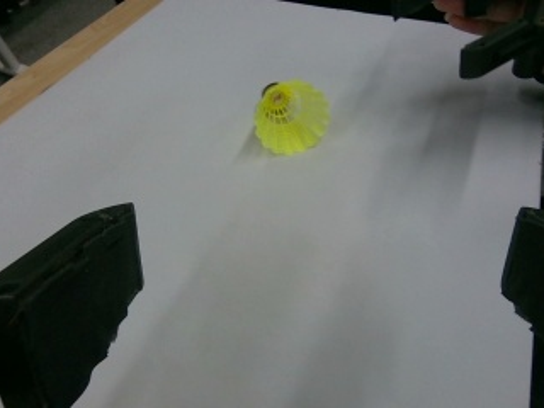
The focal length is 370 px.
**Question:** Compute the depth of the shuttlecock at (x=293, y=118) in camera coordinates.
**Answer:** approx. 12.6 inches

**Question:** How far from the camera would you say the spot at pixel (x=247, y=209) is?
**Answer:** approx. 11.6 inches

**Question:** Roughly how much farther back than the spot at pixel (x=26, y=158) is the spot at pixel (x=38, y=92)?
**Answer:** approx. 4.0 inches

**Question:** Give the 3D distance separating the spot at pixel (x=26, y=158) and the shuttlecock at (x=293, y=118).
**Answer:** approx. 9.9 inches

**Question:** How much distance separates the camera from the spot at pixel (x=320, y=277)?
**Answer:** approx. 10.0 inches

